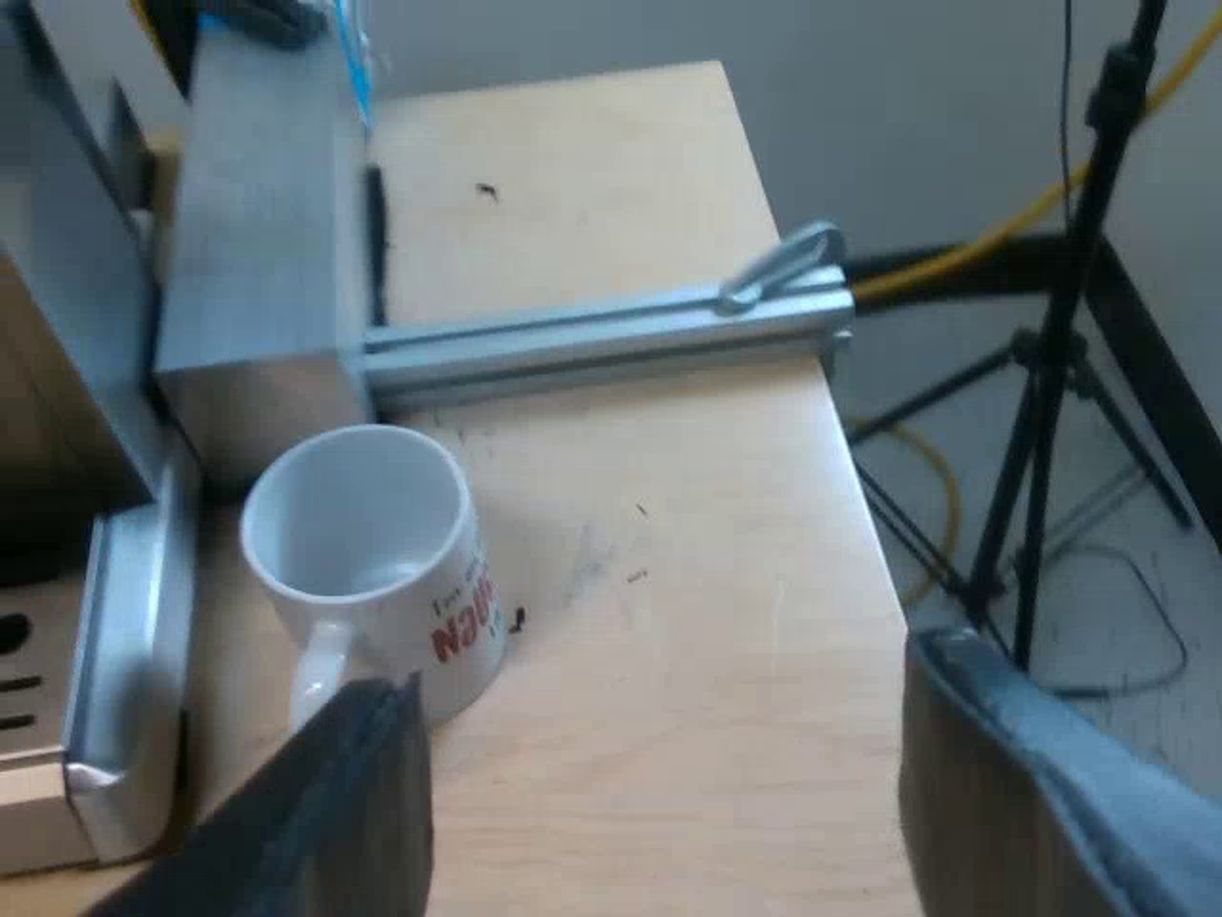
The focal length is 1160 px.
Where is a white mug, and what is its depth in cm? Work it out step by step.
Location: (443, 618)
Endpoints: (275, 608), (483, 550)
Size in the image = sqrt((483 - 275)**2 + (608 - 550)**2) = 216 px
Physical size ~ 7.7 cm
Distance = focal length * physical size / size in the image = 1160 * 7.7 / 216 = 41.4 cm
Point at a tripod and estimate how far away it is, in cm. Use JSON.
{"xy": [1041, 402], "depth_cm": 105.9}
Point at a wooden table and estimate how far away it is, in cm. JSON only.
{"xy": [707, 575], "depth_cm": 51.3}
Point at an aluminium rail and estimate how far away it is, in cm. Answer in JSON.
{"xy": [611, 335], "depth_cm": 56.6}
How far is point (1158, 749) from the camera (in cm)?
128.0
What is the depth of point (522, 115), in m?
0.74
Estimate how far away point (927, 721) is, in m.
0.11
